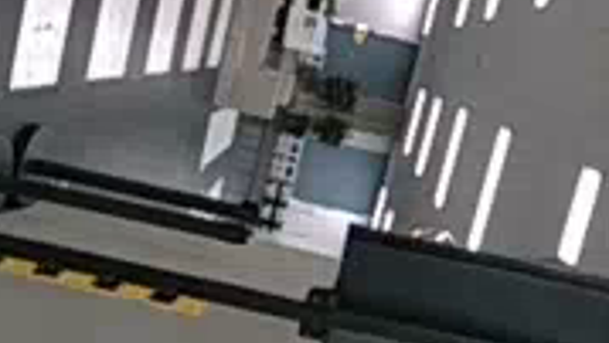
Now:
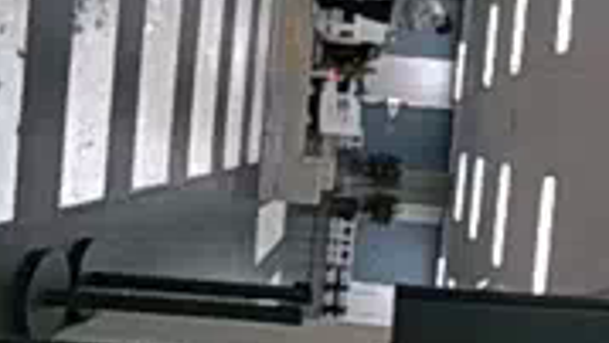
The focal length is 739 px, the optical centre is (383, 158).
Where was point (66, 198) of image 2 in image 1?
[16, 80]
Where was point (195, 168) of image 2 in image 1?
[153, 65]
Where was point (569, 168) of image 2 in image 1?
[527, 123]
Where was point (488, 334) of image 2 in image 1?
[434, 287]
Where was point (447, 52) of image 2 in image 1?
out of view
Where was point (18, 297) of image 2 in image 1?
out of view
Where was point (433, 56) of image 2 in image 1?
out of view
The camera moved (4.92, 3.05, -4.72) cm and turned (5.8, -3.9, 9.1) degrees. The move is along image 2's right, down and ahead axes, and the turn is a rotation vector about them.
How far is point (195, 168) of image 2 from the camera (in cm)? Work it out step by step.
Match in image 1: (153, 65)
Lens distortion: small
Corrected for the turn = (153, 65) rotated by (-5.8, 3.9, -9.1) degrees = (202, 174)
Shift in x = 202 - 195 = 7 px, too small to triangulate
Depth: about 426.1 cm
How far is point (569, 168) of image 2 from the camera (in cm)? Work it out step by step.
Match in image 1: (527, 123)
Lens distortion: small
Corrected for the turn = (527, 123) rotated by (-5.8, 3.9, -9.1) degrees = (578, 171)
Shift in x = 578 - 569 = 9 px, too small to triangulate
Depth: about 594.0 cm
